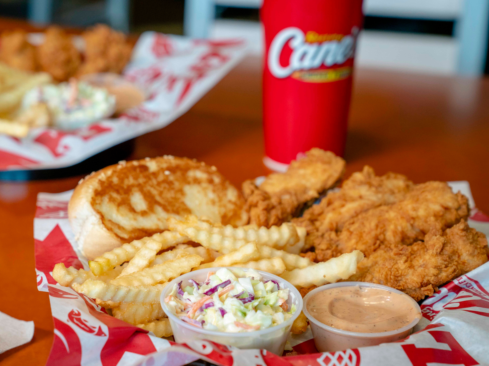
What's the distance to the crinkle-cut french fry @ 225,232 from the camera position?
roughly 491 millimetres
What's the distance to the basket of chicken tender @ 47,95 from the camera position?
roughly 723 millimetres
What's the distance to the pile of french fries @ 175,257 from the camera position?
roughly 497 millimetres
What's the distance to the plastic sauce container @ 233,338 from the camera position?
roughly 425 millimetres
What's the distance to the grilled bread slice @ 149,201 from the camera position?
roughly 541 millimetres
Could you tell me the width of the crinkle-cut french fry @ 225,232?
roughly 13 millimetres
